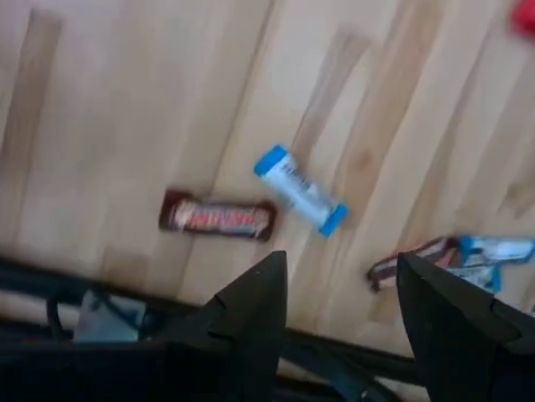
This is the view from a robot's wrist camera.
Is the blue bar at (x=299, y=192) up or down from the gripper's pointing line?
down
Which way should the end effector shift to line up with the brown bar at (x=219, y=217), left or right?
left
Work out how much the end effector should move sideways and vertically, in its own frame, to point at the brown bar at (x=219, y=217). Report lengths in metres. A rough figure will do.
0.09 to the left; 0.06 down
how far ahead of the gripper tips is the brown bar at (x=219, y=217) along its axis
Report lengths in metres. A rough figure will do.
0.18
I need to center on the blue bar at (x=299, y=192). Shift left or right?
left
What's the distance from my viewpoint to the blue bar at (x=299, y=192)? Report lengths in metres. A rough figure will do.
0.31
